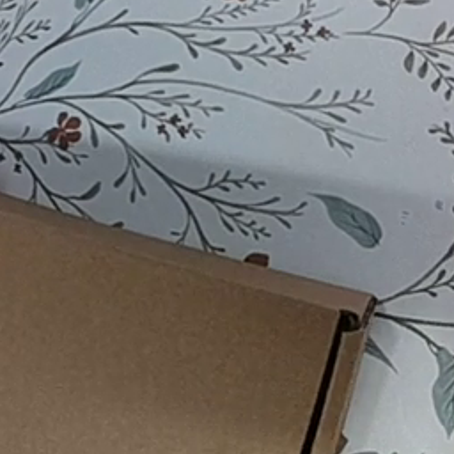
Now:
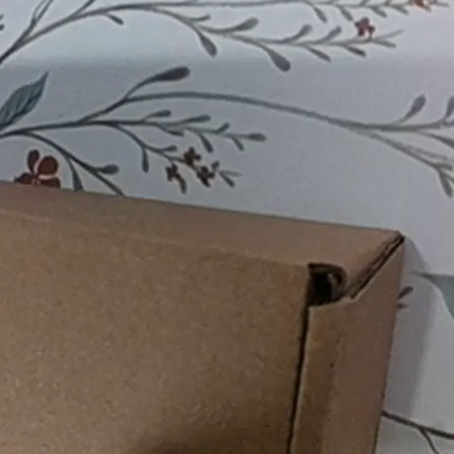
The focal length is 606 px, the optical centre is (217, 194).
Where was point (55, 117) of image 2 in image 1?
[82, 91]
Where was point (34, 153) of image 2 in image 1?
[63, 114]
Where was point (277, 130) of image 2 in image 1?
[231, 105]
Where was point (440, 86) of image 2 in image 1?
[331, 83]
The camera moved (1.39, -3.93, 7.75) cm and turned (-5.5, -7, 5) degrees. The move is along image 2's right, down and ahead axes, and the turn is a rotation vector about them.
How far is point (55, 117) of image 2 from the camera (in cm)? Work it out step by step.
In image 1: (82, 91)
Lens distortion: small
Corrected for the turn = (82, 91) rotated by (5.5, 7, -5) degrees = (145, 42)
Parallax in x = 145 - 55 = 90 px
Pixels from centre = 145 - 217 = -72 px
Depth = (focal length * move right - pixels from centre * move ahead) / parallax = (606 * 1.39 - (-72) * 7.75) / 90 = (842.34 - (-558)) / 90 = 1400.34 / 90 = 15.6 cm
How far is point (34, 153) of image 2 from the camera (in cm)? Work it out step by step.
In image 1: (63, 114)
Lens distortion: too large to triangulate
Estimated depth ~ 16.1 cm
